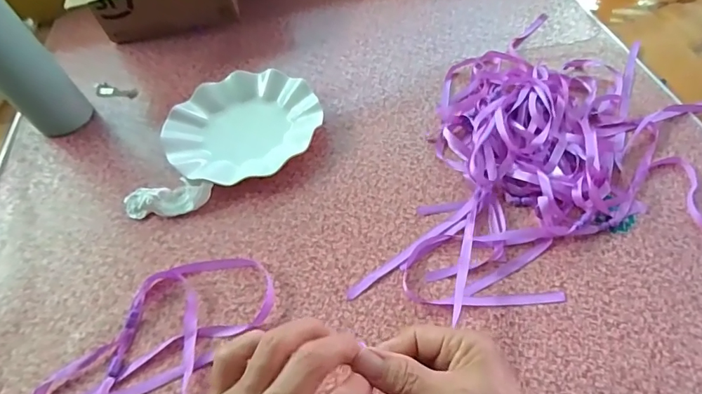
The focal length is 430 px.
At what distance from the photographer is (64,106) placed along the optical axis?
57.7 centimetres

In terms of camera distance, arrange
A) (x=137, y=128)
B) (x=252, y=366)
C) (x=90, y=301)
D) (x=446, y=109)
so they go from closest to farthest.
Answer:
(x=252, y=366)
(x=90, y=301)
(x=446, y=109)
(x=137, y=128)

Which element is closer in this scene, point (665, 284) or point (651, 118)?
point (665, 284)

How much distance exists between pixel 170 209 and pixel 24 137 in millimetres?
264

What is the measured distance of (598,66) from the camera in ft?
1.793

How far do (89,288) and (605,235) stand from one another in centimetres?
52.1

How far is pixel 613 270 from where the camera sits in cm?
39.5

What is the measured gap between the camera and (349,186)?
1.633 feet

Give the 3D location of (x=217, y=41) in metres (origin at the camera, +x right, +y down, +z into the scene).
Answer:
(-0.200, -0.241, 0.678)

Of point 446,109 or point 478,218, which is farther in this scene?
point 446,109

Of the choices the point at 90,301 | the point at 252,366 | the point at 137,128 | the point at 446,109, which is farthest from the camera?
the point at 137,128

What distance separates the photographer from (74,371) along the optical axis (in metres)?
0.419

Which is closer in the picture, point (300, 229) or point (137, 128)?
point (300, 229)

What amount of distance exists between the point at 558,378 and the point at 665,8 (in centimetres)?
63.5

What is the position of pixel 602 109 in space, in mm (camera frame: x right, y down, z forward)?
(319, -111, 498)

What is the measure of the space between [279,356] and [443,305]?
0.194 meters

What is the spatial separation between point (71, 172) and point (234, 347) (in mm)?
413

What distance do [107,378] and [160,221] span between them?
158mm

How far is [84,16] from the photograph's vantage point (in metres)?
0.739

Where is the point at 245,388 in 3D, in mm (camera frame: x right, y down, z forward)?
(-55, 104, 253)

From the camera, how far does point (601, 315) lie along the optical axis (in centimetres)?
37.4

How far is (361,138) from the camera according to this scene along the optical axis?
1.757 feet

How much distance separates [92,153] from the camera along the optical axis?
1.885ft
